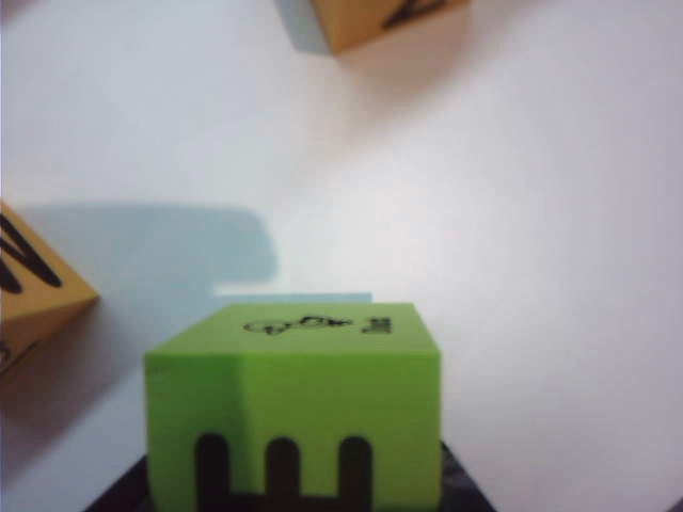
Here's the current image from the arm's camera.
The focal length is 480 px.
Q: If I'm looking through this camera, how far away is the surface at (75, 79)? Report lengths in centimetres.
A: Around 15.4 centimetres.
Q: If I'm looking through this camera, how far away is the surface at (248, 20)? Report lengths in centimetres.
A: Around 15.8 centimetres.
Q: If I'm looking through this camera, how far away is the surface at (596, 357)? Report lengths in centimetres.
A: Around 16.9 centimetres.
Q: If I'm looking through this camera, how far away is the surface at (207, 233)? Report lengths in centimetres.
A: Around 15.8 centimetres.
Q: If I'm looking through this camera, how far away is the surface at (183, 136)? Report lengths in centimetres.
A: Around 15.7 centimetres.
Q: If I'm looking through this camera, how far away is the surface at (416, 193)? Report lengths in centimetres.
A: Around 16.3 centimetres.
